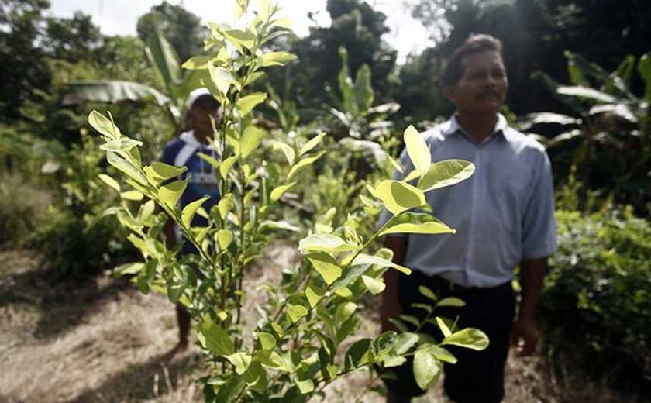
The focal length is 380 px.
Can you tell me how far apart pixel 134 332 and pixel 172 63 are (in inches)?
113

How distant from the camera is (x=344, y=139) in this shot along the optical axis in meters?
3.91

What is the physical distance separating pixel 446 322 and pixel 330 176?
2.61 metres

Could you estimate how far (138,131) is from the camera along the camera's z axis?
4.82 m

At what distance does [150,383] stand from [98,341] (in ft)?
2.29

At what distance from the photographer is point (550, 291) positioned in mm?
2447

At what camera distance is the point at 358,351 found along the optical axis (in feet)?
1.76

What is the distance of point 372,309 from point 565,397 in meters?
1.35

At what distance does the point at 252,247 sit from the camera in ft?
2.02

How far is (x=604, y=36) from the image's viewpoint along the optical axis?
33.8 feet

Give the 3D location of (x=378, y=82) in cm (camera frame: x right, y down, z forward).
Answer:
(203, -456, 1452)

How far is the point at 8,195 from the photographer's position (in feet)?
13.9

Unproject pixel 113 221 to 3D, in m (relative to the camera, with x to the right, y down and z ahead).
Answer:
(-1.99, 0.19, 3.56)

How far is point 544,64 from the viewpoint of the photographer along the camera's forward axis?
36.9 ft

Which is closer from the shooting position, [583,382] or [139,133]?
[583,382]

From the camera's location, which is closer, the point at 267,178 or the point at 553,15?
the point at 267,178

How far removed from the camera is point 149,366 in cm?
232

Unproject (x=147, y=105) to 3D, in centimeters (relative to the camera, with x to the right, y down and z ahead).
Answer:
(-213, -115, 454)

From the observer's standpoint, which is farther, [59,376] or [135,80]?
[135,80]

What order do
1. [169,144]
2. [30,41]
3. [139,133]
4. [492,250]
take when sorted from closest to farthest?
[492,250] < [169,144] < [139,133] < [30,41]

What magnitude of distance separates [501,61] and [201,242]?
57.5 inches

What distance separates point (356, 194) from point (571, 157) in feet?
14.5

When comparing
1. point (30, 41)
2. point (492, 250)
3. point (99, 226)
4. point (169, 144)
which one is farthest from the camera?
point (30, 41)
